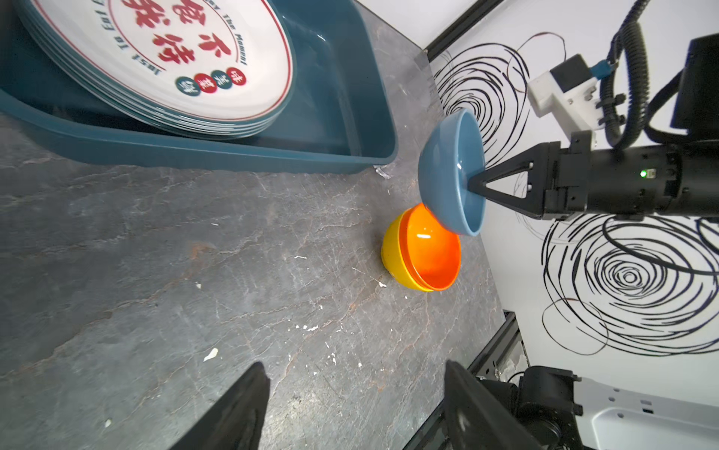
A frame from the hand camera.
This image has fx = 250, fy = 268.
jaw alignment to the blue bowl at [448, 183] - right: 8.4 cm and up: 2.1 cm
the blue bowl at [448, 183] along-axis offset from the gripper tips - 15.6 cm
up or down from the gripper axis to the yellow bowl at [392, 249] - down
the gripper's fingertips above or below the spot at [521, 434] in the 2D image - above
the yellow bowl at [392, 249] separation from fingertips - 24.3 cm
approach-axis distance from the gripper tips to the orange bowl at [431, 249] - 26.3 cm
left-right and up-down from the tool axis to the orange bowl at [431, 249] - right: 11.7 cm and down: 10.9 cm
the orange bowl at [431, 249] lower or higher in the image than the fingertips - higher
